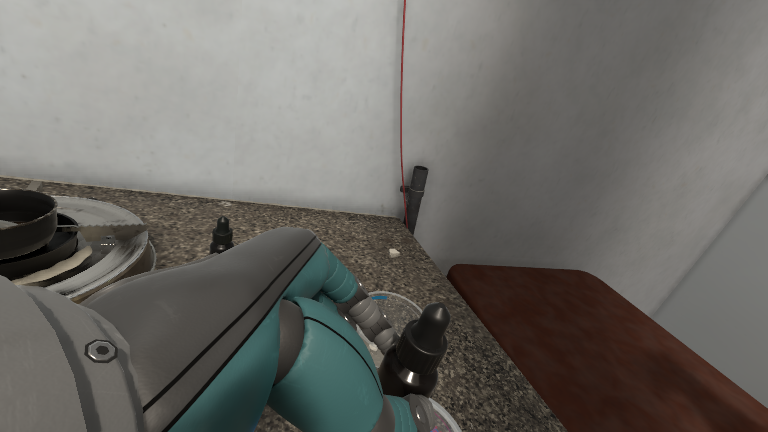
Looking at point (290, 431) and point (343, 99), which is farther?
point (343, 99)

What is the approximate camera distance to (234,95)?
0.518 metres

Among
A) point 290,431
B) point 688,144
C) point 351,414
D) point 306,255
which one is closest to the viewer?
point 351,414

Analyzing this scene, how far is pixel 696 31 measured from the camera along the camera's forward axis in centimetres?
69.3

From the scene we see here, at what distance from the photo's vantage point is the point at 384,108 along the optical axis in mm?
593

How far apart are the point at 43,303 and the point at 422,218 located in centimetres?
70.7

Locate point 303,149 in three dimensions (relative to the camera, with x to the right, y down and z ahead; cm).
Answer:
(-14.9, -12.3, 59.0)

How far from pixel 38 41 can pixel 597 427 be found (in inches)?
36.65

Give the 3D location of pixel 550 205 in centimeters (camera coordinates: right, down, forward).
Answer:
(43.4, -2.7, 82.9)

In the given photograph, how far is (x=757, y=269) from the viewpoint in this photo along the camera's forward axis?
40.18 inches

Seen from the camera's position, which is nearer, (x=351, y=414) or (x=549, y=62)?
(x=351, y=414)

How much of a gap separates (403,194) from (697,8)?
0.731m

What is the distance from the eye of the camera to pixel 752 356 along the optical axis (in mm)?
1012

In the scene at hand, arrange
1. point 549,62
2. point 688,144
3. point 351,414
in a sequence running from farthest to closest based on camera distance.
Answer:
point 688,144, point 549,62, point 351,414

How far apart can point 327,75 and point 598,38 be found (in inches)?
21.64

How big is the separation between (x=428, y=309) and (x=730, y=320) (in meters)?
1.496

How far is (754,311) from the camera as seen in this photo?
101.8 centimetres

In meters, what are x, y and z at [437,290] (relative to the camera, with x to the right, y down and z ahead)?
(0.086, 0.119, 0.510)

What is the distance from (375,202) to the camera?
685 millimetres

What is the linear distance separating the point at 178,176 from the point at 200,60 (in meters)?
0.198

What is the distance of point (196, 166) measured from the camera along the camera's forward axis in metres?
0.555

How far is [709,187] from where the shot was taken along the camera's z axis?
0.973m

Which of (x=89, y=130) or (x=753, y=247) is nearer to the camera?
(x=89, y=130)
